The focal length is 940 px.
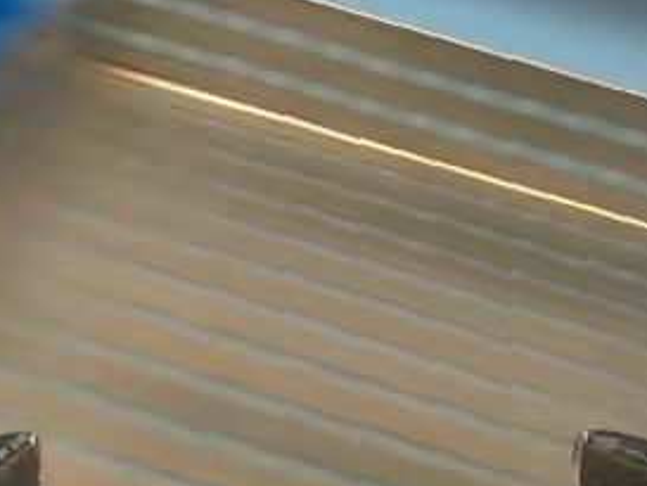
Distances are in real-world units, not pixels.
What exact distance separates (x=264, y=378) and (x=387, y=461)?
0.04 meters

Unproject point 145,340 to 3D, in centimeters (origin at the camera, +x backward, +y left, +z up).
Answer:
(-26.5, 5.1, -2.8)

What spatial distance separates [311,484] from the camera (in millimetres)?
245

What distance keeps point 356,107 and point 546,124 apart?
69 millimetres

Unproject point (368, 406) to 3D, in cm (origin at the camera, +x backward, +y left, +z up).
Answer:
(-27.3, -1.3, -4.8)

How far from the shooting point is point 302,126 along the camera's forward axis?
0.36 metres

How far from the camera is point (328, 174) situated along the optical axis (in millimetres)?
346

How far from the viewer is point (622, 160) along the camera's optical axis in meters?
0.36

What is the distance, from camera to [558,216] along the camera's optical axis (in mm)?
363

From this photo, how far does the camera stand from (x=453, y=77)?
354 millimetres

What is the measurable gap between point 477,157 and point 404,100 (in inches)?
1.39

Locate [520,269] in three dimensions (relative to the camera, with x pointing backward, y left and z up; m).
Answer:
(-0.336, -0.067, -0.010)

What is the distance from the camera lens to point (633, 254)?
1.172ft

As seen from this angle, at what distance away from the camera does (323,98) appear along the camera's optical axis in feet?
1.18

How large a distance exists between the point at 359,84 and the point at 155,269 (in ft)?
0.38

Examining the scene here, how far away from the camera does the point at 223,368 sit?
10.47 inches
